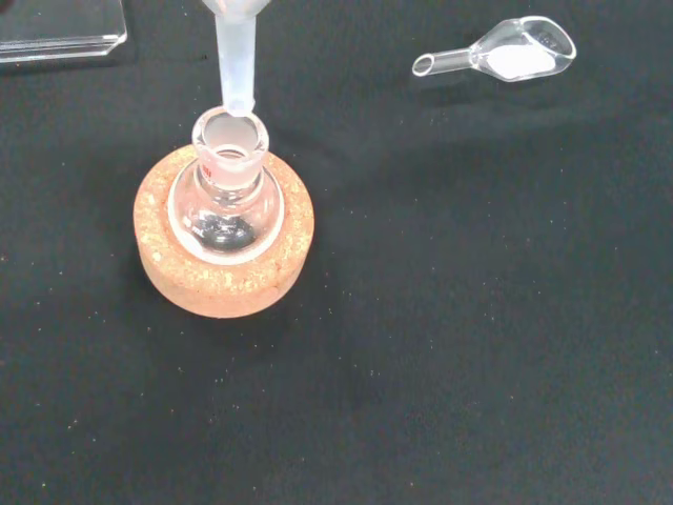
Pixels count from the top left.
The camera is separated from the flask at column 226, row 200 by 25.7cm.
Straight-line distance, the flask at column 226, row 200 to the scoop at column 506, row 55: 21.6cm.
The picture puts the point at column 245, row 316 at a depth of 29.4cm.
Seen from the camera, the scoop at column 506, row 55 lies at a depth of 38.5cm.
